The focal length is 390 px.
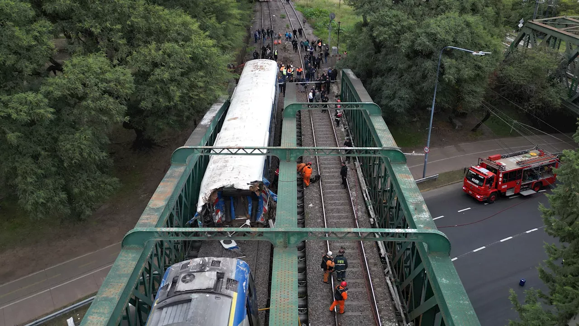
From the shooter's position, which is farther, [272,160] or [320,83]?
[320,83]

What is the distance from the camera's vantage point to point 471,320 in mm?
7973

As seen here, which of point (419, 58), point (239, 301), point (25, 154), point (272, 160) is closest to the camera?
point (239, 301)

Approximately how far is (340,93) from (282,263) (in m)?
21.9

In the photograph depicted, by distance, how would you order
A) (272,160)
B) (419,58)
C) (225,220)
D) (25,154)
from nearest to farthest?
(225,220)
(25,154)
(272,160)
(419,58)

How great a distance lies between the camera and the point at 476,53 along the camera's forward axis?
1986 centimetres

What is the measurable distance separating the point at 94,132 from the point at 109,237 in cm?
660

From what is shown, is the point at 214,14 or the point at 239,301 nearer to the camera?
the point at 239,301

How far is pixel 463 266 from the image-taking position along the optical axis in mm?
20266

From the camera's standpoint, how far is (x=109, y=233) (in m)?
23.0

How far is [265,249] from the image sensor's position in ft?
50.2

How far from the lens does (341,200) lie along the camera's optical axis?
17484mm

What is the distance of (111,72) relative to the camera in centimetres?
1897

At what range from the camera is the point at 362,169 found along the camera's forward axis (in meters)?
21.0

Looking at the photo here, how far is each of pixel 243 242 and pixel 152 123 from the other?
12.1m

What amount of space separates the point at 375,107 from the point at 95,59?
13.8 m

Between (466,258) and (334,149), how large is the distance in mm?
10956

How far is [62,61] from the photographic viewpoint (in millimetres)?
25969

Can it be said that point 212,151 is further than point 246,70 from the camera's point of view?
No

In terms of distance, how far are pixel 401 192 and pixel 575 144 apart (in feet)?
87.7

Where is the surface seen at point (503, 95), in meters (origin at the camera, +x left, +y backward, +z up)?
(-18.53, -34.22, 5.86)

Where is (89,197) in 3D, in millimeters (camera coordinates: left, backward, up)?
(10525, -20750, -1820)

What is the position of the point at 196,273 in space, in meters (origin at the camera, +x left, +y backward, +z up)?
(2.34, -9.98, -2.80)
